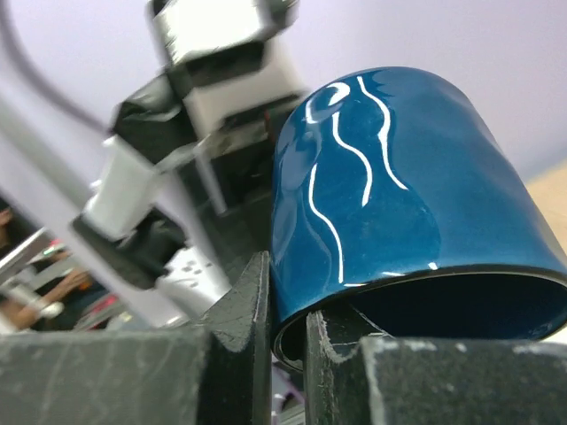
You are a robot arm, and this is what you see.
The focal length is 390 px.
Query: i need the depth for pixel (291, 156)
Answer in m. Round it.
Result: Maybe 0.13 metres.
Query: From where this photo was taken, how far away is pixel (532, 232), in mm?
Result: Roughly 93 millimetres from the viewpoint.
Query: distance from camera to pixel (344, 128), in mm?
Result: Roughly 120 millimetres from the viewpoint.
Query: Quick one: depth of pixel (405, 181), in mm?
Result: It's roughly 99 millimetres from the lens.
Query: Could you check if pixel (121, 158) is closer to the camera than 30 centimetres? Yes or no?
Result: No
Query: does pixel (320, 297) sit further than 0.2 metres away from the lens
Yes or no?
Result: No
